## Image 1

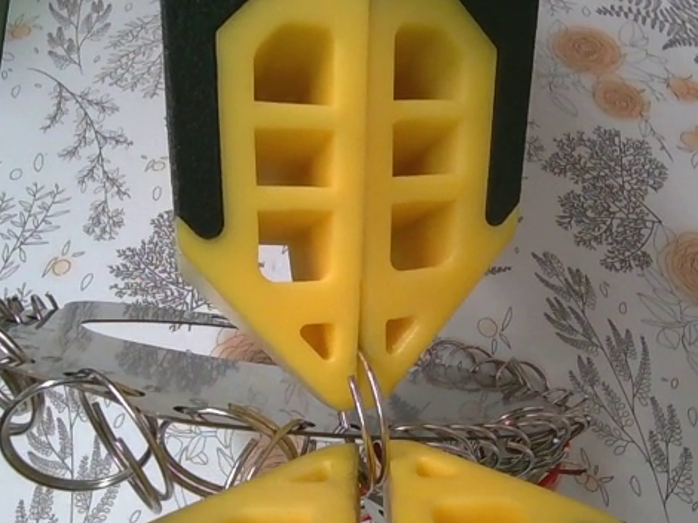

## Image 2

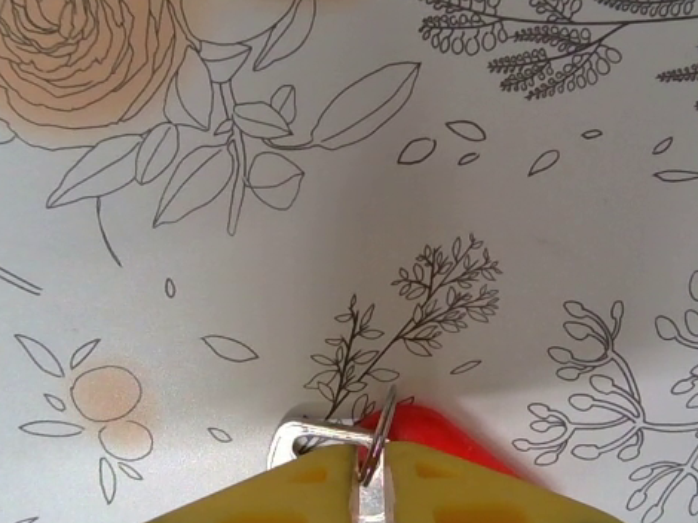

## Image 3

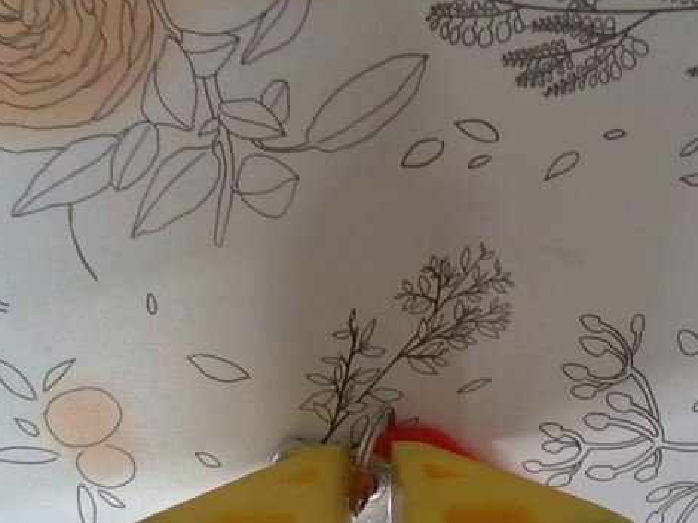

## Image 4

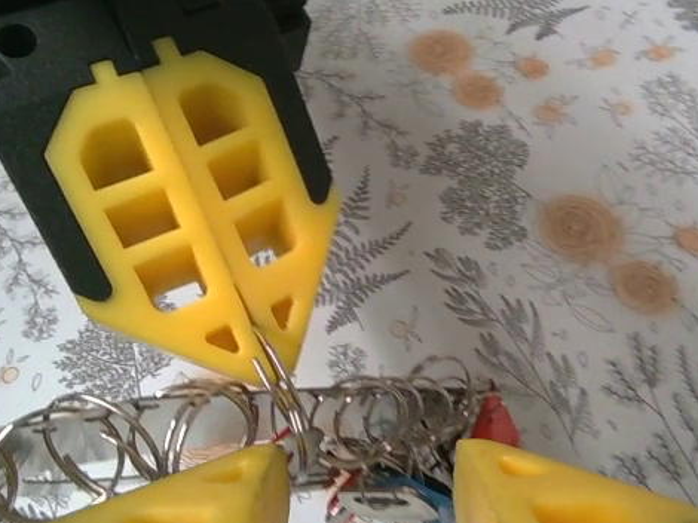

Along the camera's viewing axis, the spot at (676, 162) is thirty centimetres out.
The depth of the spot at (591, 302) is twenty-six centimetres.
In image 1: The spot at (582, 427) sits twenty centimetres from the camera.
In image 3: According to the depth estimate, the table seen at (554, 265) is nine centimetres from the camera.
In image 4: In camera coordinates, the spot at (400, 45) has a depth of thirty-six centimetres.
